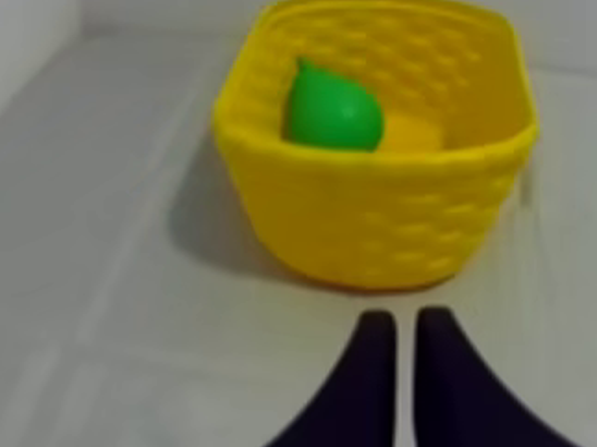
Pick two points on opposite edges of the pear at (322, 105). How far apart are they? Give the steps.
True size ≈ 7.4 cm
Edge pixels: (288, 97), (383, 121)
Size in pixels = √((383 − 288)² + (121 − 97)²) = 98 px
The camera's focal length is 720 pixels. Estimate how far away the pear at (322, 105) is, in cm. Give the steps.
Depth = focal length × true size / size in pixels = 720 × 7.4 / 98 = 54.4 cm
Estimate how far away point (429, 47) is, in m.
0.565
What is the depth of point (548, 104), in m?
0.678
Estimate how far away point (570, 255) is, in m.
0.510
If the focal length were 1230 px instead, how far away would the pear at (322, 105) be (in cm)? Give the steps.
Depth = focal length × true size / size in pixels = 1230 × 7.4 / 98 = 92.9 cm
